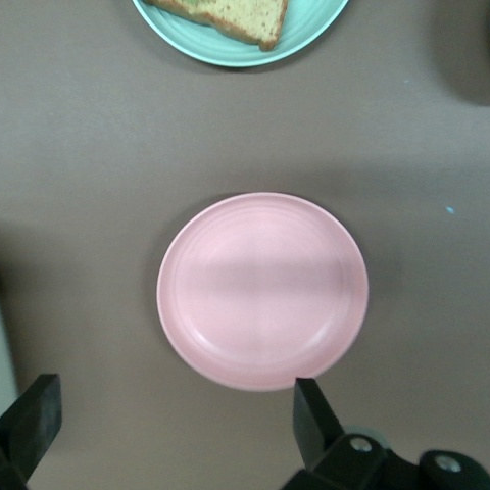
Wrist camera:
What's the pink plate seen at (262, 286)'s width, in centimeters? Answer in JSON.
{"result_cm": 20}
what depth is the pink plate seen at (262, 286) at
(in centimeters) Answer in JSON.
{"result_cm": 40}
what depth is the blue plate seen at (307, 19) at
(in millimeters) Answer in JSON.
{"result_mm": 326}
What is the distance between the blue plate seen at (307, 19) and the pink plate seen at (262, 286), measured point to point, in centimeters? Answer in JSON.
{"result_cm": 24}
